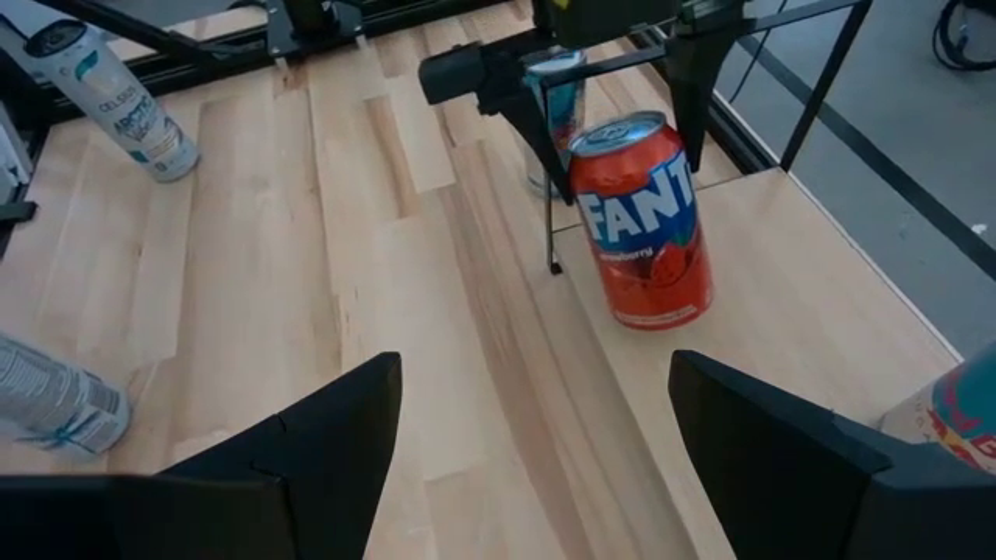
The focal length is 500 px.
How much up or down, in end-effector terms, separates the jaws' aim from the orange aluminium can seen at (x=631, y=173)? Reply in plain English.

That's 1.7 centimetres up, gripper frame.

Where does the orange aluminium can sit laterally compared with the fingertips? Reply in plain English.

About 5.9 centimetres right, I think.

How far should the end effector advance along its axis to be level with the orange aluminium can? Reply in plain English.

About 16.6 centimetres along the axis.

